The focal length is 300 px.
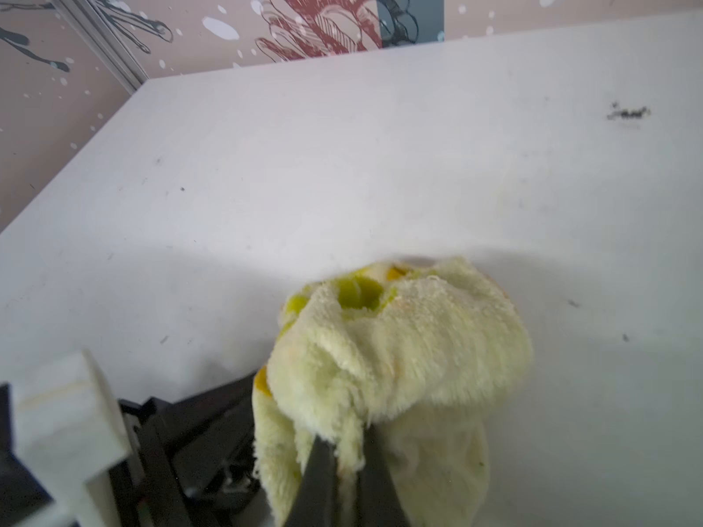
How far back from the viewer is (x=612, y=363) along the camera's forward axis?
17.0cm

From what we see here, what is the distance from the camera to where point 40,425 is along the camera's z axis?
3.25 inches

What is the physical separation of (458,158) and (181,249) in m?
0.294

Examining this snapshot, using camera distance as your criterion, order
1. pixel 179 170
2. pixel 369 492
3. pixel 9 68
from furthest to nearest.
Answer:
pixel 9 68 > pixel 179 170 > pixel 369 492

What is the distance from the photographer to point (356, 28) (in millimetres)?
427

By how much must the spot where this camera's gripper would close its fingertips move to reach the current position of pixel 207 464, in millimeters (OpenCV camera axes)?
(-68, 39, 44)

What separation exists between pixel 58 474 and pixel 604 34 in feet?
1.619

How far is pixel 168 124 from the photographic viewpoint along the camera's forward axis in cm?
47.3

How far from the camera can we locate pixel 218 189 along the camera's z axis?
1.147 feet

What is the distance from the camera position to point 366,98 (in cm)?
35.8

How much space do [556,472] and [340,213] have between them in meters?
0.222

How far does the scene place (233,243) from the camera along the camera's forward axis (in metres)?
0.297

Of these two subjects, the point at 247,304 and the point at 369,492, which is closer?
the point at 369,492

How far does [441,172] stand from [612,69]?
184 mm

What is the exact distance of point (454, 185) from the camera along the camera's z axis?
26.0 centimetres

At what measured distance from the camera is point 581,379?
0.170 m

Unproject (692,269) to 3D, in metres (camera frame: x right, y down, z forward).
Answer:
(0.206, 0.004, 0.182)

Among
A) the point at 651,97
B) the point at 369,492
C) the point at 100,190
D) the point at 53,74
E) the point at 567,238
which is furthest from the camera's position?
the point at 53,74

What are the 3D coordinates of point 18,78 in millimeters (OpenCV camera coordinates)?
(-565, -293, 485)

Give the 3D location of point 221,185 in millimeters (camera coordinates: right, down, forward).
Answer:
(-157, -87, 352)

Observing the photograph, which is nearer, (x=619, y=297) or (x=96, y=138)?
(x=619, y=297)

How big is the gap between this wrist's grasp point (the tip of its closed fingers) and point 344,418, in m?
0.024

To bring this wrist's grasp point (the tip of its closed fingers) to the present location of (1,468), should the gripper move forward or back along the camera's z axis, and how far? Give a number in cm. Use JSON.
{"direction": "back", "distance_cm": 1.9}

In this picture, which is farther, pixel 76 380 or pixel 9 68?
pixel 9 68

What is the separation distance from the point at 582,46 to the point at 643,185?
0.179 meters

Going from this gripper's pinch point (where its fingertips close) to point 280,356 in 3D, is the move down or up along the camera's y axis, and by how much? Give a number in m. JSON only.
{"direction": "up", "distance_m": 0.023}

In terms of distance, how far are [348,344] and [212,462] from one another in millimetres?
108
